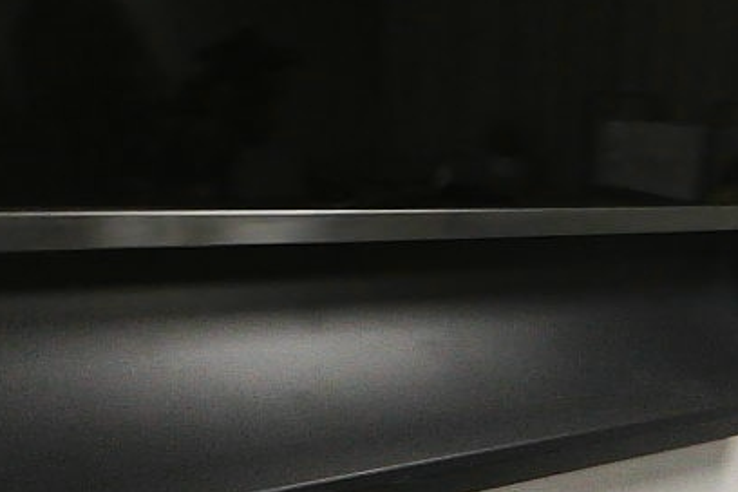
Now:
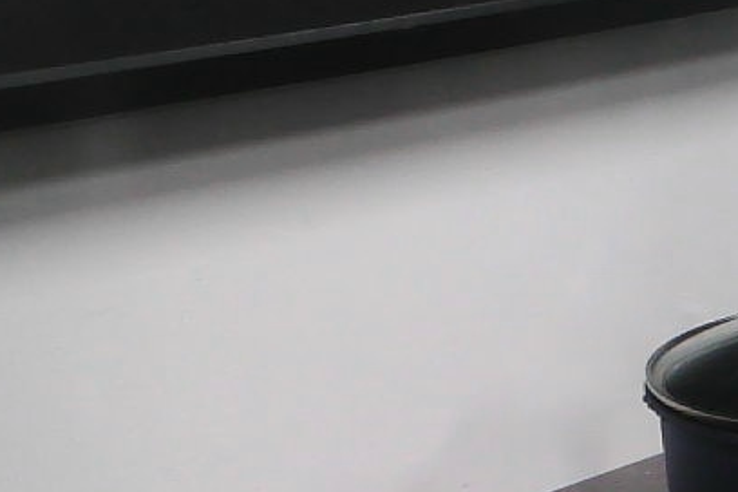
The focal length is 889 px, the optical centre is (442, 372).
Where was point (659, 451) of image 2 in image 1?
out of view
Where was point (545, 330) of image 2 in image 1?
out of view
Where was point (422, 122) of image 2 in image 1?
out of view
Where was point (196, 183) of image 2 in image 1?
out of view
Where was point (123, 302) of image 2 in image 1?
out of view
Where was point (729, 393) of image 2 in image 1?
out of view
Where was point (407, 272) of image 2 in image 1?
out of view
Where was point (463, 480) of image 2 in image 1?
out of view
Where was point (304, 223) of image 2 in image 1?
out of view
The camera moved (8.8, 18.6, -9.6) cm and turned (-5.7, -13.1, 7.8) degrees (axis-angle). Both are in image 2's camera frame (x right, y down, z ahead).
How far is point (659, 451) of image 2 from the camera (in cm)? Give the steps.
Same point in image 1: out of view, so can't triangulate
Depth ≈ 67.6 cm
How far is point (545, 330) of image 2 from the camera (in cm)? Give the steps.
Same point in image 1: out of view, so can't triangulate
Depth ≈ 61.6 cm
